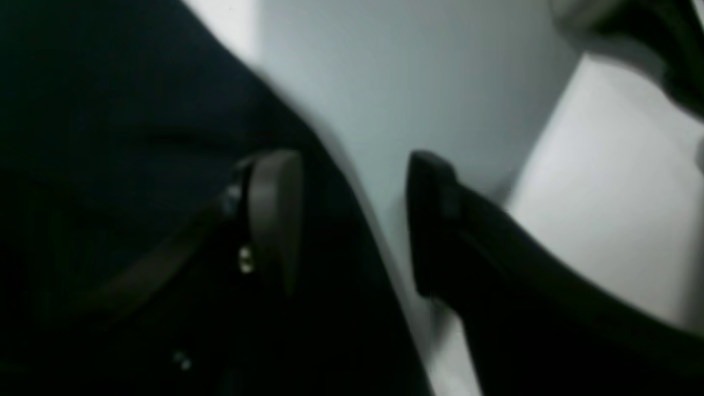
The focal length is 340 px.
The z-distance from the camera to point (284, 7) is 7.6 in.
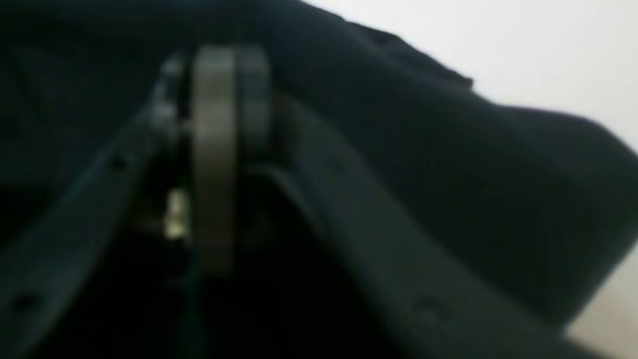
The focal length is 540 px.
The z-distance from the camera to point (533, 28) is 7.9 in.
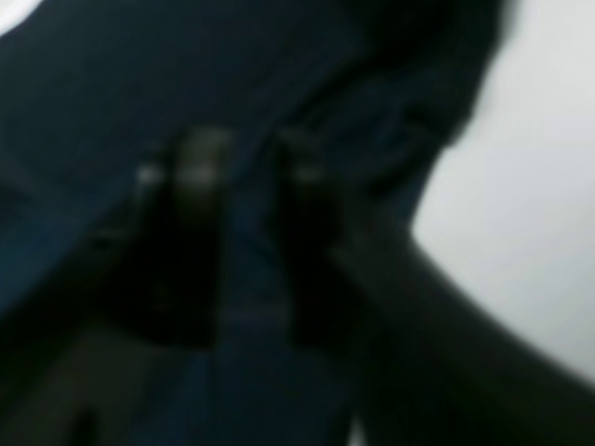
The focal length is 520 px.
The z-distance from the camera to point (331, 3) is 12.6 in.
